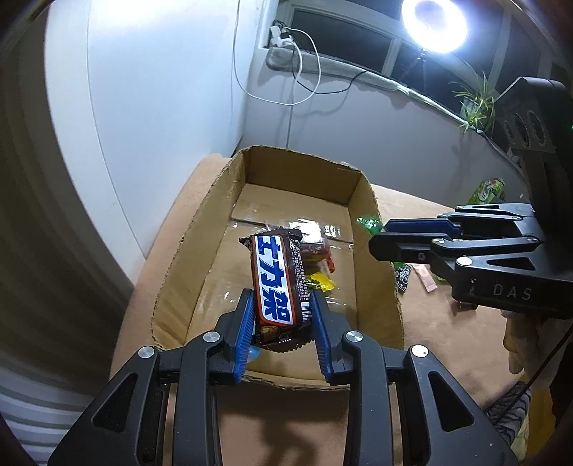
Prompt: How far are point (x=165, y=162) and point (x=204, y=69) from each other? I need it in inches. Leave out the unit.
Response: 6.5

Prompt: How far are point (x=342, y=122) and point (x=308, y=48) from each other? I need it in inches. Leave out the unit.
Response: 11.2

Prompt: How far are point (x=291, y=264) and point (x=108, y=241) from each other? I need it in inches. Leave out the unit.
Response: 5.8

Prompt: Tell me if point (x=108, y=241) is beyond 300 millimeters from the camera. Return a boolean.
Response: false

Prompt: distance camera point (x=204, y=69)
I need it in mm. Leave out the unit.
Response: 245

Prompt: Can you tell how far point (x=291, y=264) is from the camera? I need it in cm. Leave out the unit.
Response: 12.2

